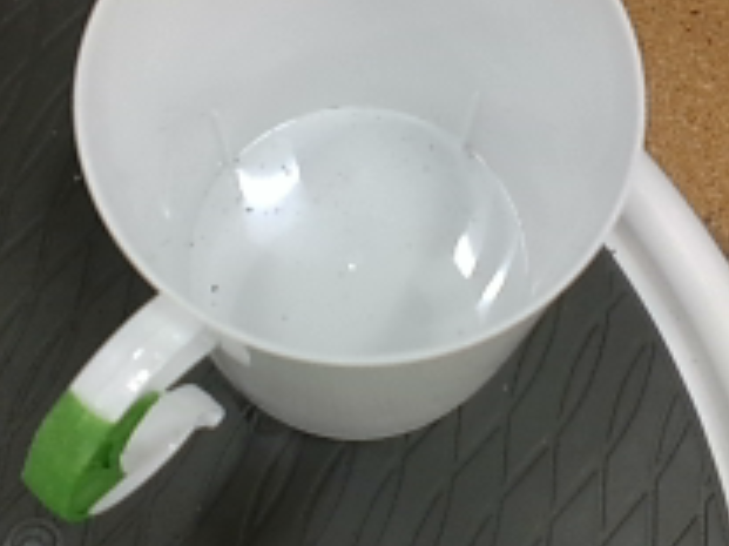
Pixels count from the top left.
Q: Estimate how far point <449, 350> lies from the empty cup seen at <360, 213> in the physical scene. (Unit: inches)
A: 3.3 inches
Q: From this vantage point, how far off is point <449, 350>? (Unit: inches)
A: 5.0 inches
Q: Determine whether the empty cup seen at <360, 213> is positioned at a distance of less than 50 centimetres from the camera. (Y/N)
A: Y
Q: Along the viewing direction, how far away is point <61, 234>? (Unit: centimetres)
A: 21.8 centimetres
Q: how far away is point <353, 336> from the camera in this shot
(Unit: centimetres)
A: 20.1 centimetres
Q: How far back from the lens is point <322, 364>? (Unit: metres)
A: 0.129 metres
